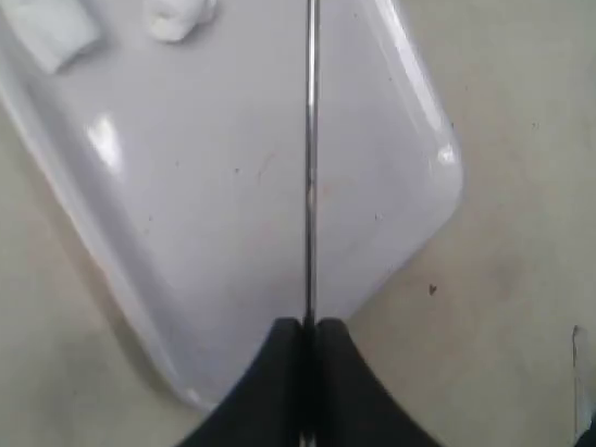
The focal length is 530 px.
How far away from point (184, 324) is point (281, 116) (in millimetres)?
95

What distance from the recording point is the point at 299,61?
0.783ft

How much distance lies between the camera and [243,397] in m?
0.083

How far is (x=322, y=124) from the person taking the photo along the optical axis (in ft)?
0.789

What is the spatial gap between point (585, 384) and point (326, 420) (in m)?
0.354

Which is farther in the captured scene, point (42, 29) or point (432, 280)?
point (432, 280)

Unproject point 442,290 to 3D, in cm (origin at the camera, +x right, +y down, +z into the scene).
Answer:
(7.6, 3.5, 28.2)

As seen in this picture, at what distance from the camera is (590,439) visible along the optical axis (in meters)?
0.353

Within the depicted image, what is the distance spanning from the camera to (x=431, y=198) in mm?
278

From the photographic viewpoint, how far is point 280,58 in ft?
0.760

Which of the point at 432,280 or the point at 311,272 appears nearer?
the point at 311,272

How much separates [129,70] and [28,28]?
3.3cm

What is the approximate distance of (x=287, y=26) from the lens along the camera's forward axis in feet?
0.781

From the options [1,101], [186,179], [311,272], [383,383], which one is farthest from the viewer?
[383,383]

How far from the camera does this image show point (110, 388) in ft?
0.559

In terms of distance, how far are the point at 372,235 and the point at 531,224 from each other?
0.154m

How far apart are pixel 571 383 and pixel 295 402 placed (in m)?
0.334

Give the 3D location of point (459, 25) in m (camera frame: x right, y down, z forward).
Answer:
(0.099, -0.122, 0.328)

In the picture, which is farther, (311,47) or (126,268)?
(311,47)

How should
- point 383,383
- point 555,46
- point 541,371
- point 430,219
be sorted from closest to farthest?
point 383,383 < point 430,219 < point 541,371 < point 555,46

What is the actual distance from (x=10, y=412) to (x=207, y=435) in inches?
4.25

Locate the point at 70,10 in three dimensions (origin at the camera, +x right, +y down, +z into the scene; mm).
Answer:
(-73, -68, 172)

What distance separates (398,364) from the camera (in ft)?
0.835
